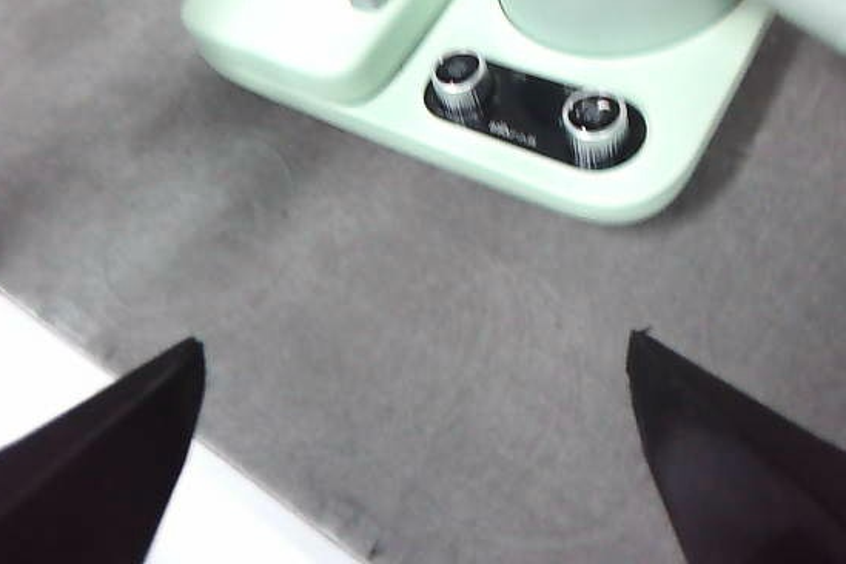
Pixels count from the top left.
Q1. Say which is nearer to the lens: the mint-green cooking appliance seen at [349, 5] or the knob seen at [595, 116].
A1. knob

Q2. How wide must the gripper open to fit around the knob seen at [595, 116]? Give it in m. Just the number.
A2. 0.031

